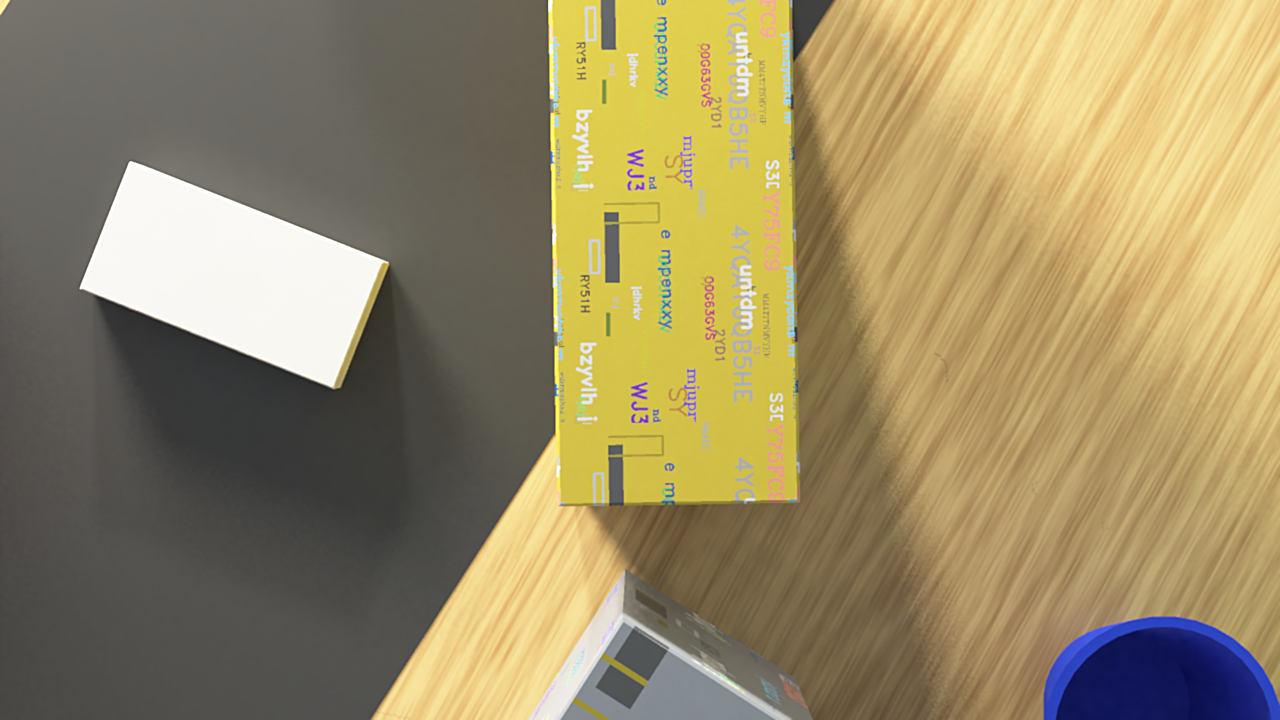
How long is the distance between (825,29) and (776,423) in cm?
23.6

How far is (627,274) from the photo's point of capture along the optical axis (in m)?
1.108

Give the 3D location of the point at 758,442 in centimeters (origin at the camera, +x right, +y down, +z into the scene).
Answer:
(3.0, 2.1, 110.9)

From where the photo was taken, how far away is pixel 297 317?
128.3 centimetres

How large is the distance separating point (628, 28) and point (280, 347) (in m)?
0.219

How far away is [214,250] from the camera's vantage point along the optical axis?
1.283m

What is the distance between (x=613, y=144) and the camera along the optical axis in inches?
43.63

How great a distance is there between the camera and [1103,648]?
1.311 meters

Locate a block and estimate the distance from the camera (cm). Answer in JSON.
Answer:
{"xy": [234, 276], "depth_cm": 128.3}

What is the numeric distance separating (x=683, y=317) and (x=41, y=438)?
0.283 metres

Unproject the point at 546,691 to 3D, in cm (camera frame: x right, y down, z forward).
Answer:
(-2.8, 10.0, 131.2)

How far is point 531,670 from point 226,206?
0.168 metres

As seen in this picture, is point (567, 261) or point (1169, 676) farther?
point (1169, 676)

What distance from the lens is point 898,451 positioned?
51.74 inches

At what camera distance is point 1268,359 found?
4.311 feet

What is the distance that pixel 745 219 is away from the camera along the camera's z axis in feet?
3.636

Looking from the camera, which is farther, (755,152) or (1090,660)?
(1090,660)
